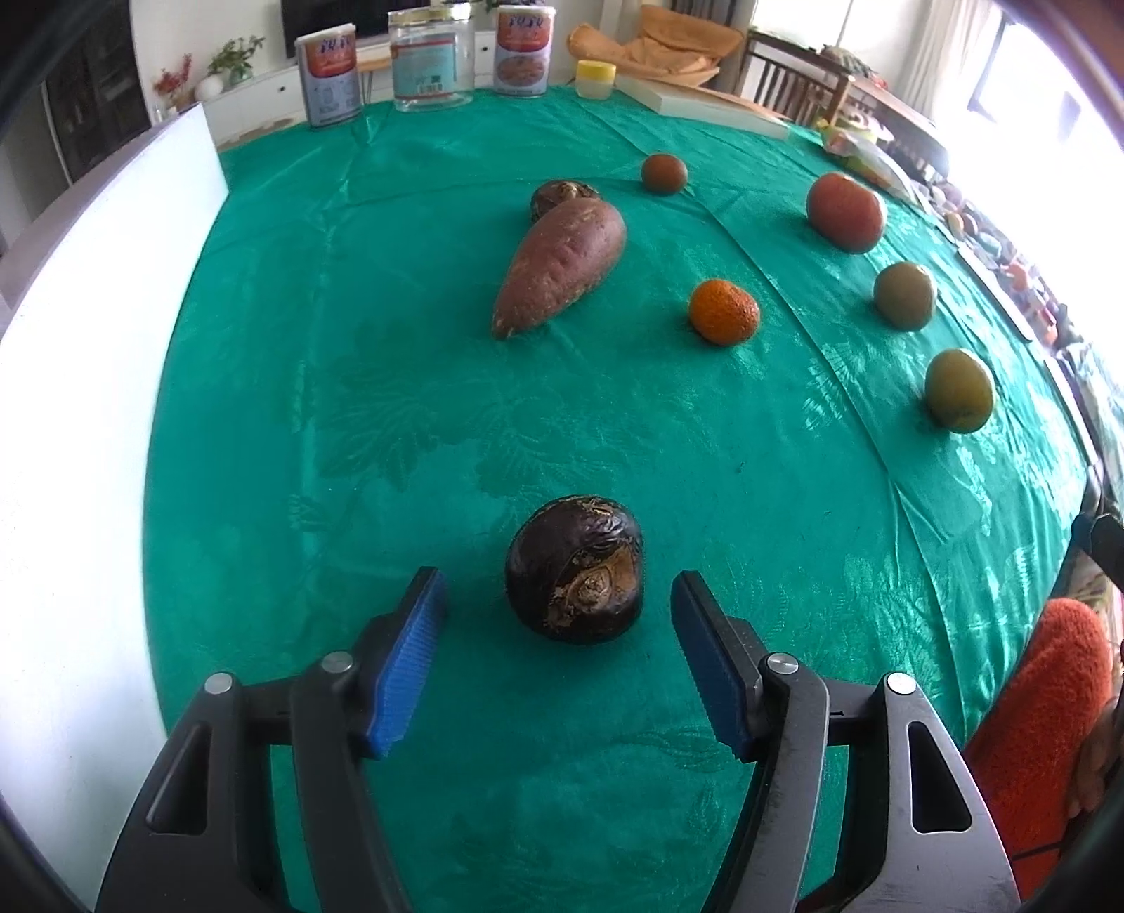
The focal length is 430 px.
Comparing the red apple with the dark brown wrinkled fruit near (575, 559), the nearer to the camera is the dark brown wrinkled fruit.
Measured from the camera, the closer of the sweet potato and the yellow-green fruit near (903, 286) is the sweet potato.
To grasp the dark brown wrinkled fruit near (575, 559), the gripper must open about 3.4 centimeters.
